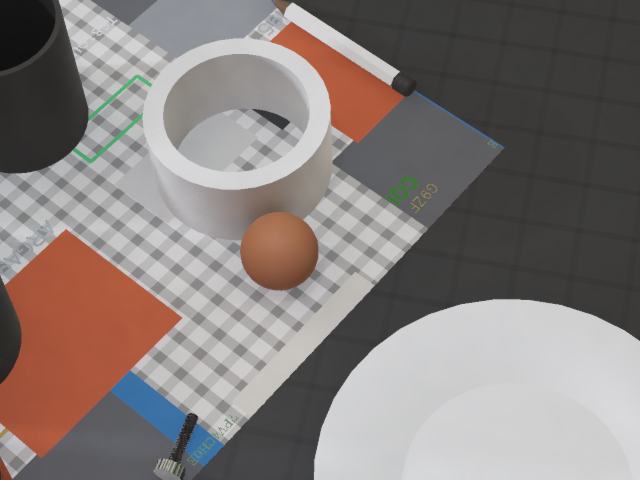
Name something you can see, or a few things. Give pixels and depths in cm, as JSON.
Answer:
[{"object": "pencil", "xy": [347, 48], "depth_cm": 82.6}, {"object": "bolt", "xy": [174, 460], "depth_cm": 69.7}]

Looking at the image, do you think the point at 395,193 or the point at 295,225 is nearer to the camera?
the point at 295,225

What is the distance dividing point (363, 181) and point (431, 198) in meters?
0.038

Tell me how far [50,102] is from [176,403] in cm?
17.2

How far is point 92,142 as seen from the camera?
0.809 meters

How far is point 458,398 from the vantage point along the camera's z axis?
0.716 metres

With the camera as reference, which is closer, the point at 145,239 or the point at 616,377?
the point at 616,377

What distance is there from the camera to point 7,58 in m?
0.822

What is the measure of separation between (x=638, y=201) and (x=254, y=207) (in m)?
0.204

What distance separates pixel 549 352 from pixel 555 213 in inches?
3.50

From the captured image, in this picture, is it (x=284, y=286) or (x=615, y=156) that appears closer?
(x=284, y=286)

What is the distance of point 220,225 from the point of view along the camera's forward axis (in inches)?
29.98

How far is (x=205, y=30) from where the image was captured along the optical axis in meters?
0.848

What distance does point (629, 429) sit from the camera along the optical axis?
70.1 centimetres

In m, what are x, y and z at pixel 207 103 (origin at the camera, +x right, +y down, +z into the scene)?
(-0.062, -0.075, 0.804)

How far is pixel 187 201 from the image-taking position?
75.4 centimetres

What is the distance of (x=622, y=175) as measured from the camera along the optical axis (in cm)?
78.7

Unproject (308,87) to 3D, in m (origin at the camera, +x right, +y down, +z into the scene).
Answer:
(-0.006, -0.079, 0.764)
